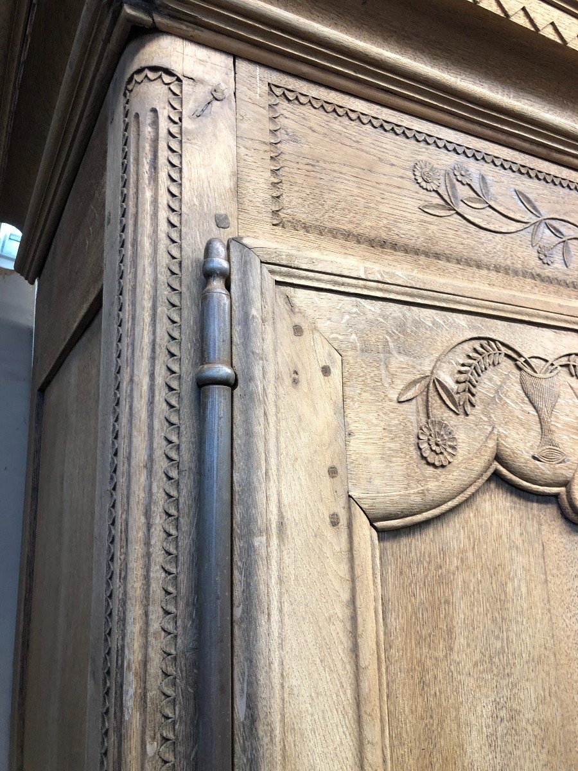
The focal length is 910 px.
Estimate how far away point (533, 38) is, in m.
1.054
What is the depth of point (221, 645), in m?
0.799
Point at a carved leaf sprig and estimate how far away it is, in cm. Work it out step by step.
Position in the image: (476, 371)
Edge pixels: (459, 405), (492, 340)
Apparent size = sqrt((492 - 459)^2 + (405 - 340)^2) = 73 px
True size ≈ 8.0 cm
Distance = focal length * true size / apparent size = 910 * 8.0 / 73 = 99.7 cm
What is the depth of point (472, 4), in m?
1.002
